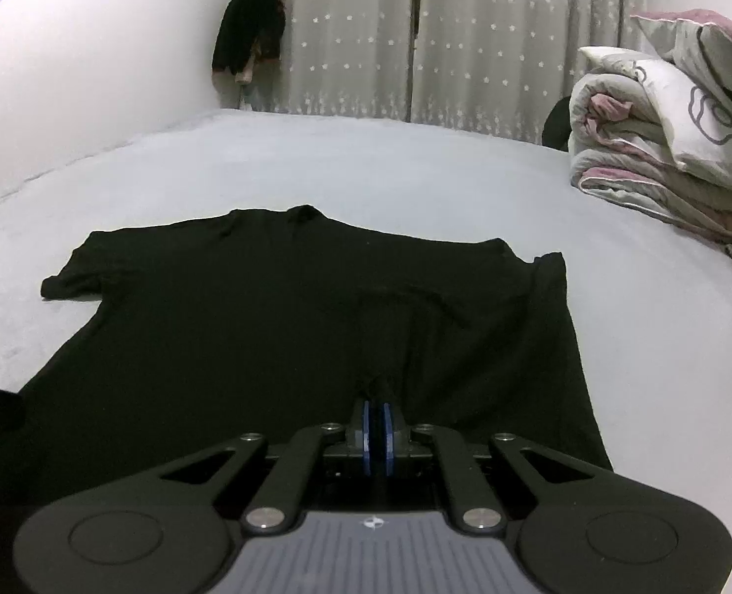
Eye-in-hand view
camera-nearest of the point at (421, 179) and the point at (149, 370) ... the point at (149, 370)
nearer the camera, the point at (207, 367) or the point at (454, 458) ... the point at (454, 458)
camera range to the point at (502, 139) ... 1.105 meters
